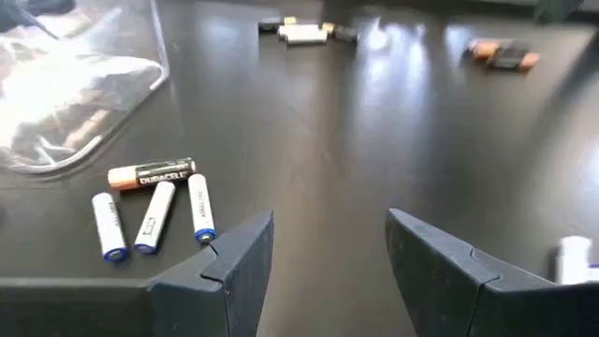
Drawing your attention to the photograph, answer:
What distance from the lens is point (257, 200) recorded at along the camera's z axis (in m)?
0.187

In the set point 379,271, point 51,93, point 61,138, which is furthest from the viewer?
point 51,93

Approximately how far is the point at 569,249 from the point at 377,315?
4.30 inches

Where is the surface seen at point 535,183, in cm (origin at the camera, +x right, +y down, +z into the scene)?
(15.6, 0.8, 20.0)

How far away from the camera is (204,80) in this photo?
0.279 meters

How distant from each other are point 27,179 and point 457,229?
272 millimetres

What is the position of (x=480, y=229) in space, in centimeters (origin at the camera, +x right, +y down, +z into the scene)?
(10.4, 3.4, 17.5)

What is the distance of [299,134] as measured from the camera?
0.229m

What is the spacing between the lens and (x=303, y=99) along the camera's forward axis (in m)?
0.259

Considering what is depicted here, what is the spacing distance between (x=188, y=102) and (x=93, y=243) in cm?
13.4

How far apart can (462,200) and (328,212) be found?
0.086 metres

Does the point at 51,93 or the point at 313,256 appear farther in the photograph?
the point at 51,93

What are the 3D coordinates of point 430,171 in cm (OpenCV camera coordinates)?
(8.7, 0.0, 20.5)

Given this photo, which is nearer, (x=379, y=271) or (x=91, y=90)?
(x=379, y=271)

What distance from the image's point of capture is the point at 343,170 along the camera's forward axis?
205mm

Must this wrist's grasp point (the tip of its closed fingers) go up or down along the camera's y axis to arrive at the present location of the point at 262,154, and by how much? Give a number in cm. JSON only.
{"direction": "up", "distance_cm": 3.1}

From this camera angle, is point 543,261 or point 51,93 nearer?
point 543,261

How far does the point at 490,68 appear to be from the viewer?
11.81 inches

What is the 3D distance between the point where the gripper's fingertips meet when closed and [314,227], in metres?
0.067

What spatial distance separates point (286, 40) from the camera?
33.0cm

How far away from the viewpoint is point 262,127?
0.768ft

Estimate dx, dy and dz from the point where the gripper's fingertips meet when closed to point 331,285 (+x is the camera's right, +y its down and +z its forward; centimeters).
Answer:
(0.5, 3.8, 4.3)

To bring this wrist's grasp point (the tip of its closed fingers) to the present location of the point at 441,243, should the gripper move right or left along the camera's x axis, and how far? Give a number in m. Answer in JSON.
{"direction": "right", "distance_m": 0.025}

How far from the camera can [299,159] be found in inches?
8.30

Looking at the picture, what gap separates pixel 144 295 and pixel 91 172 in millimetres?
207

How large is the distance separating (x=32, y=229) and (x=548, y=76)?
0.432 meters

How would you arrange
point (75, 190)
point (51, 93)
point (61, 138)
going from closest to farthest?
point (75, 190)
point (61, 138)
point (51, 93)
